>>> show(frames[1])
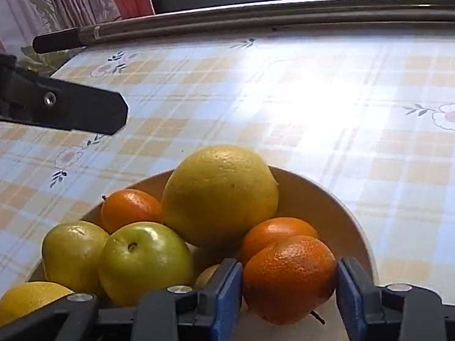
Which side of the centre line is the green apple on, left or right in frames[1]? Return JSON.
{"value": "left"}
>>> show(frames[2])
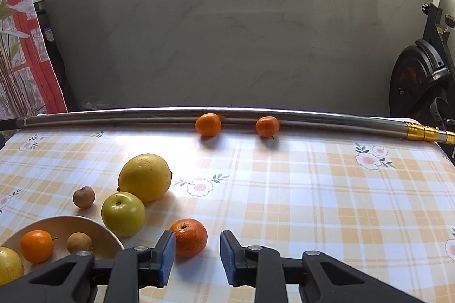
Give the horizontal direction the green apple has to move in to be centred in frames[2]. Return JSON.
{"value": "right"}
